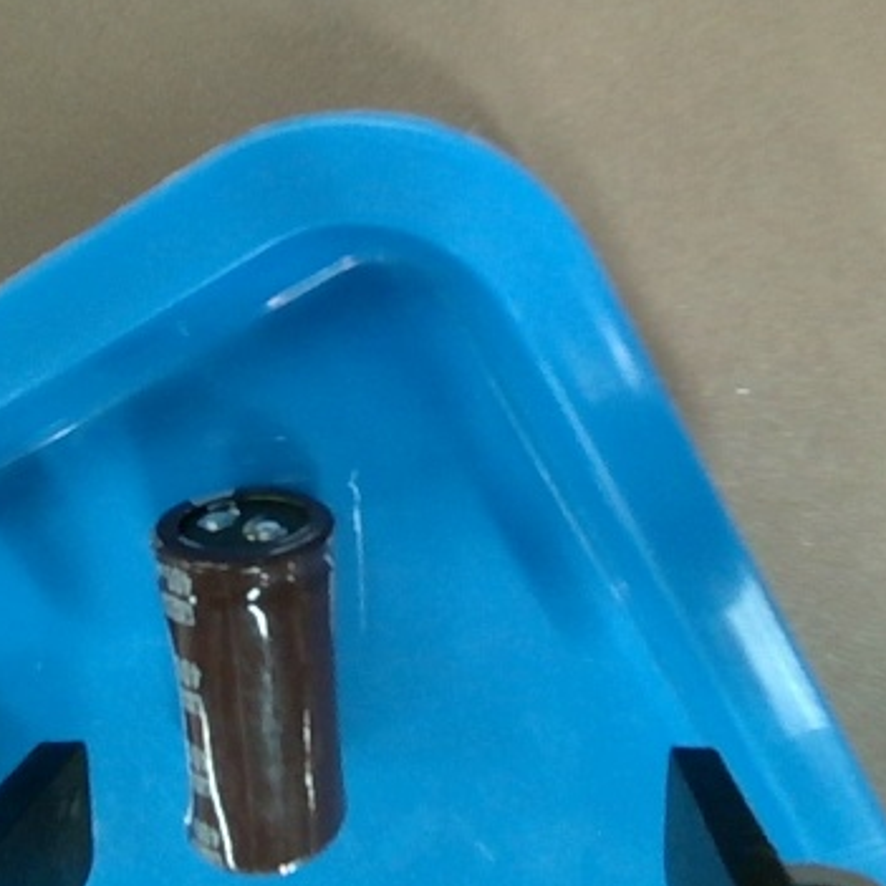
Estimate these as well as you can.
Prompt: How wide is the dark brown electrolytic capacitor, so I know how far to open the claw in millimetres?
Response: 26

Prompt: What's the real length of the dark brown electrolytic capacitor, longest dimension in millimetres?
Response: 67

Prompt: How far is the tray at (634, 470) away from the dark brown electrolytic capacitor at (253, 670) in millimetres?
Response: 68

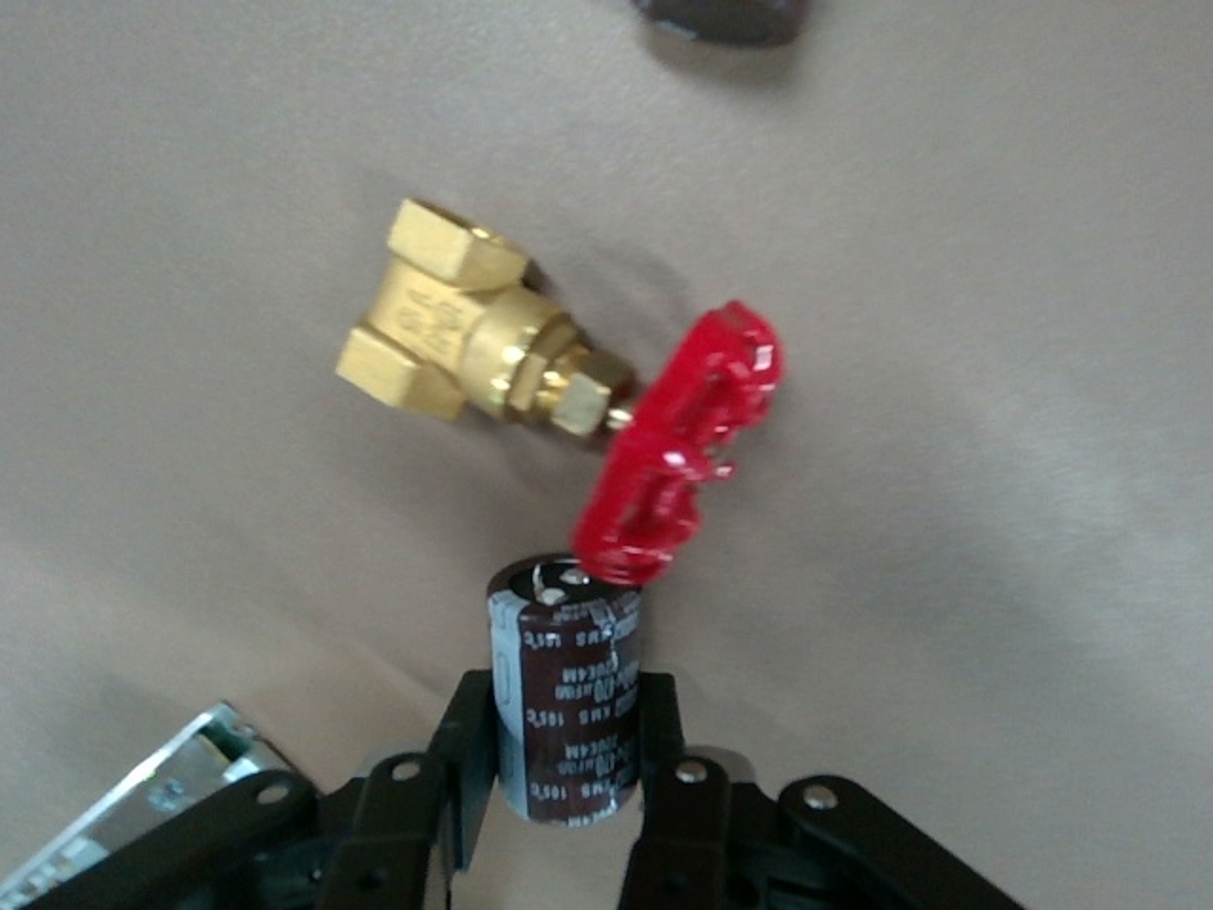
Prompt: How wide is the electrolytic capacitor, so I know how far to open the claw in millimetres?
Response: 28

Prompt: What's the real length of the electrolytic capacitor, longest dimension in millimetres?
Response: 53

Prompt: How far is the brass valve at (571, 406) away from the electrolytic capacitor at (563, 689) in millimetres?
Response: 53

